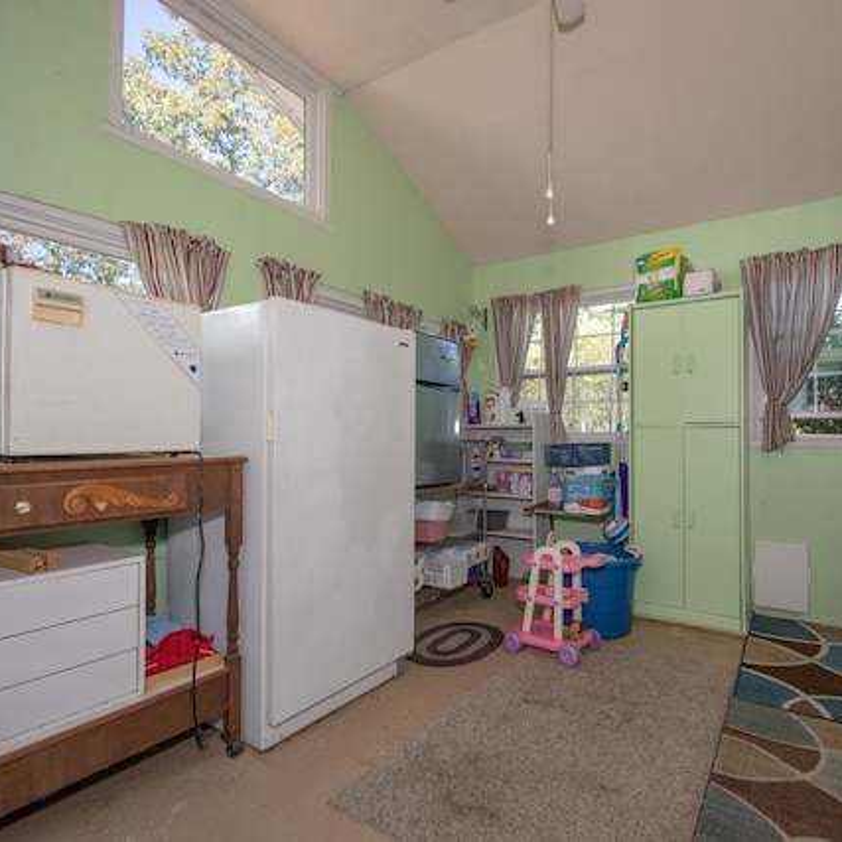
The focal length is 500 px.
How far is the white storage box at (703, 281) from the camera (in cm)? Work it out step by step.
Endpoints: (682, 286), (720, 281)
True size ≈ 24.2 cm
Size in the image = √((720 - 682)² + (286 - 281)²) = 38 px
Distance = focal length × true size / size in the image = 500 × 24.2 / 38 = 318.4 cm
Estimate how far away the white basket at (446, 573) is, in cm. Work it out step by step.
Endpoints: (424, 573), (468, 573)
True size ≈ 29.1 cm
Size in the image = 468 - 424 = 44 px
Distance = focal length × true size / size in the image = 500 × 29.1 / 44 = 330.7 cm
